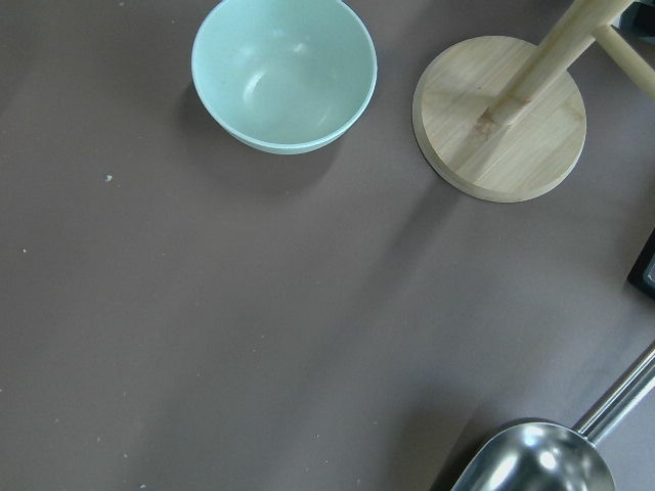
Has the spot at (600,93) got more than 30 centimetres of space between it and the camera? yes
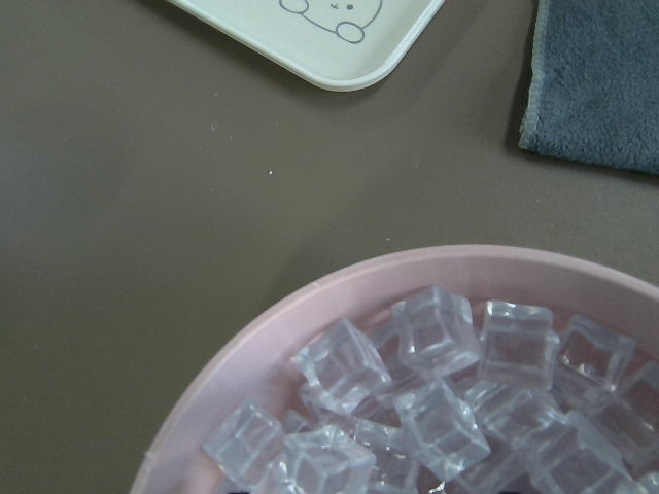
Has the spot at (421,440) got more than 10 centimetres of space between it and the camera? yes
